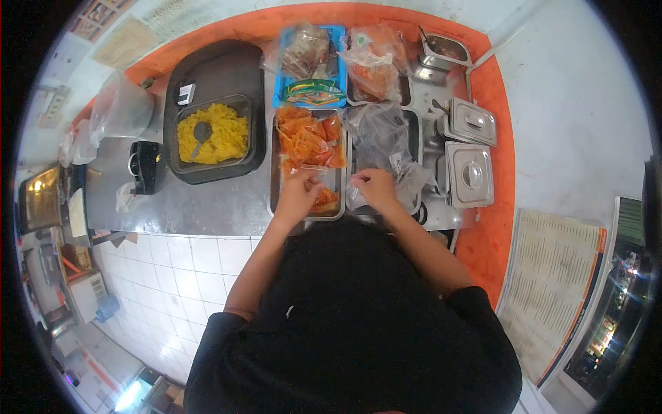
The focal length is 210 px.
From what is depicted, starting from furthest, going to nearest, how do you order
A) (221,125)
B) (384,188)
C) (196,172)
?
(196,172) > (221,125) > (384,188)

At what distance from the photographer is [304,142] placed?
1.665 feet

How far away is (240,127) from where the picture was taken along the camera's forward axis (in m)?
0.530

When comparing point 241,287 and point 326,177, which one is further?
point 326,177

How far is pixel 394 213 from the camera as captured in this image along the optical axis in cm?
41.1

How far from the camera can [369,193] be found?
1.461 ft

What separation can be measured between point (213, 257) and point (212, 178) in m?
1.205

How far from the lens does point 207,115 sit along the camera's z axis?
19.81 inches

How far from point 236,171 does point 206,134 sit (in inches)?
5.87

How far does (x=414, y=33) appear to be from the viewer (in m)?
0.520

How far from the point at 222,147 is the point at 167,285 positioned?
1.975 meters

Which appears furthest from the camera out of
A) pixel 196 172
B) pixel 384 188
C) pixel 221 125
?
pixel 196 172

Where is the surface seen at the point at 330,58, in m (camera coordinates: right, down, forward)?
(-0.022, -0.469, 0.538)

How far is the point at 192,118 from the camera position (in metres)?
0.496

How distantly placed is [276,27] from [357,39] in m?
0.295

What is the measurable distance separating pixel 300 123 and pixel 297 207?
249 millimetres

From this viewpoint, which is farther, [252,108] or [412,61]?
[412,61]

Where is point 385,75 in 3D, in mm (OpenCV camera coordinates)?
(121, -331, 443)

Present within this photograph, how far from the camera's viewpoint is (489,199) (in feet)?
1.663

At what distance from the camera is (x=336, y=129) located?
551mm

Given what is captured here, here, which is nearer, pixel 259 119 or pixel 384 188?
pixel 384 188

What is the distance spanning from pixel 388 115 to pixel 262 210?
17.13 inches

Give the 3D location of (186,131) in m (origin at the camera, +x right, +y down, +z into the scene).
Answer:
(-0.483, -0.245, 0.512)
